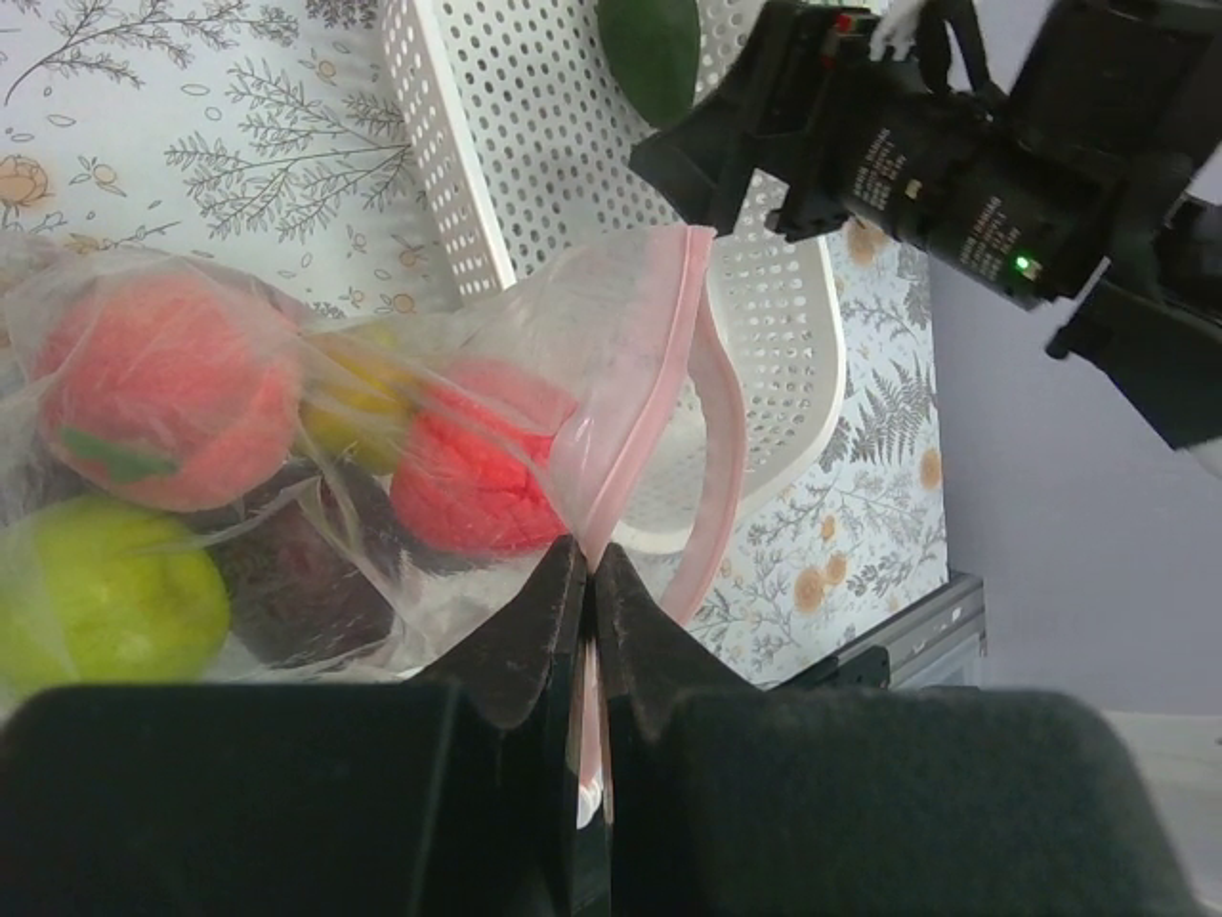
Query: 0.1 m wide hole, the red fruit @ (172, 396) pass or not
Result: yes
